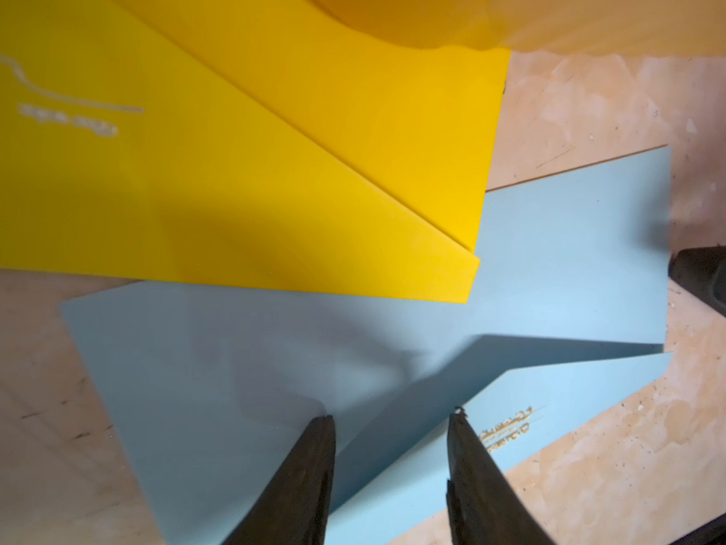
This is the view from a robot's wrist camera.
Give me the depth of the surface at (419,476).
around 11.3 cm

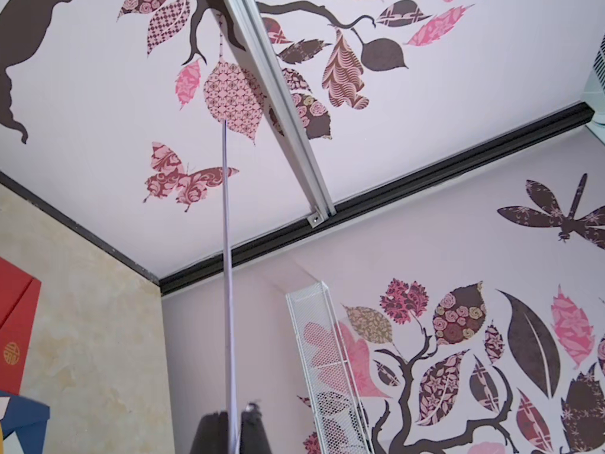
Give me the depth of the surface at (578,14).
around 72.9 cm

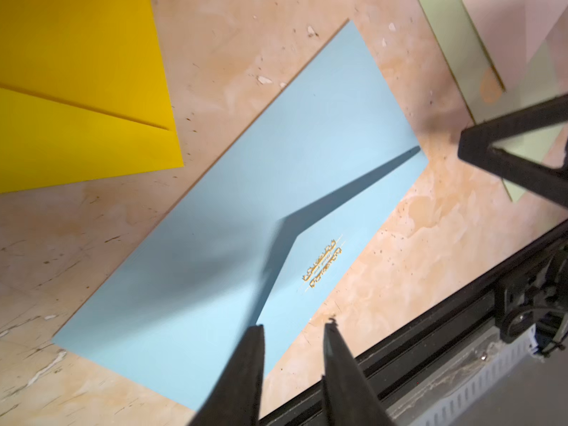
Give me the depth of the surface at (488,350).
around 24.7 cm

